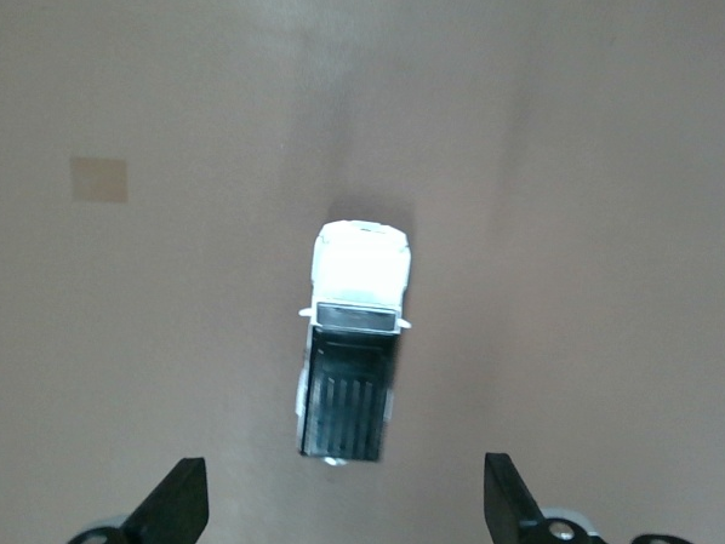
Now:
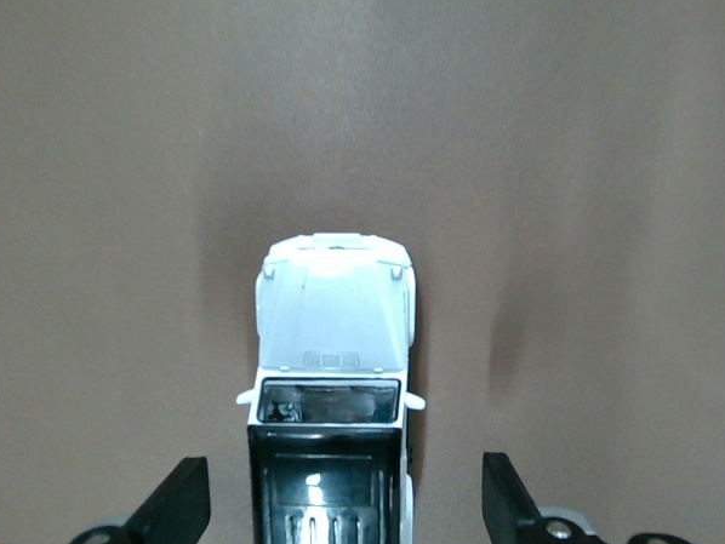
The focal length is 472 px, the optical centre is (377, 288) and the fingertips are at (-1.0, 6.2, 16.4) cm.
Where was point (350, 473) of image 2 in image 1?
[367, 354]
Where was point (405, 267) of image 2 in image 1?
[405, 246]
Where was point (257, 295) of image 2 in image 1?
[314, 253]
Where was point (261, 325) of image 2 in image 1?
[315, 273]
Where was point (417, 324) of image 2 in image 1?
[409, 280]
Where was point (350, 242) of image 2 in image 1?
[373, 228]
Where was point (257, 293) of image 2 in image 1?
[315, 252]
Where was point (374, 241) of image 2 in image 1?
[387, 229]
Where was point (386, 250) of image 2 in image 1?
[394, 234]
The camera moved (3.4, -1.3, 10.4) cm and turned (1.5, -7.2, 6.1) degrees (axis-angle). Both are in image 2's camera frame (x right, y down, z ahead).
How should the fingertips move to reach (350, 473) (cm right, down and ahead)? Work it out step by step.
In image 1: (367, 354)
Lens distortion: small
Without the rotation = (367, 354) rotated by (-1.5, 7.2, -6.1) degrees = (434, 365)
Disparity in y = 365 − 473 = -108 px
Pixels from centre = 365 − 288 = 77 px
Depth = (focal length × move down − pixels from centre × move ahead) / disparity = (472 × (-1.3) − 77 × 10.4) / (-108) = (-613.6 − 800.8) / (-108) = -1414.4 / (-108) = 13.1 cm
Right of the camera = (x − centre x) × depth / focal length = (350 − 377) × 13.1 / 472 = -0.7 cm
Down from the camera = (y − centre y) × depth / focal length = (473 − 288) × 13.1 / 472 = 5.1 cm
From the fingertips = (right, down, depth) − fingertips = (-0.7, 5.1, 13.1) − (-1.0, 6.2, 16.4) = (0.3, -1.1, -3.3) cm
Between the fingers? maybe
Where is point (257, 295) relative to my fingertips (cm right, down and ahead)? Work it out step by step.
In image 1: (314, 253)
Lens distortion: small
Without the rotation = (314, 253) rotated by (-1.5, 7.2, -6.1) degrees = (371, 269)
Disparity in x = 371 − 257 = 114 px
Pixels from centre = 371 − 377 = -6 px
Depth = (focal length × move right − pixels from centre × move ahead) / disparity = (472 × 3.4 − (-6) × 10.4) / 114 = (1604.8 − (-62.4)) / 114 = 1667.2 / 114 = 14.6 cm
Right of the camera = (x − centre x) × depth / focal length = (257 − 377) × 14.6 / 472 = -3.7 cm
Down from the camera = (y − centre y) × depth / focal length = (295 − 288) × 14.6 / 472 = 0.2 cm
From the fingertips = (right, down, depth) − fingertips = (-3.7, 0.2, 14.6) − (-1.0, 6.2, 16.4) = (-2.7, -6.0, -1.8) cm
Between the fingers? no
